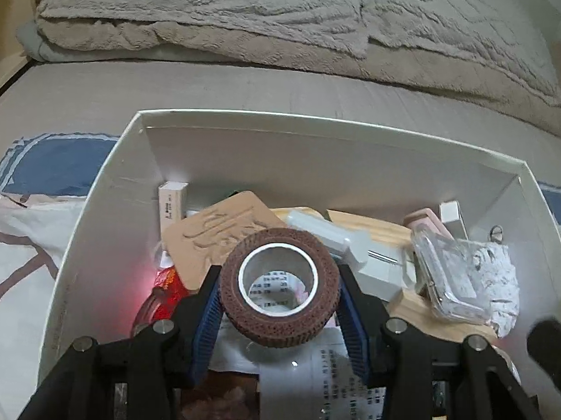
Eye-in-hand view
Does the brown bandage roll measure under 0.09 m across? yes
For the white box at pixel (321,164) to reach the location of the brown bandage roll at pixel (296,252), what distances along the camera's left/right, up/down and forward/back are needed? left 0.023 m / down 0.046 m / back 0.083 m
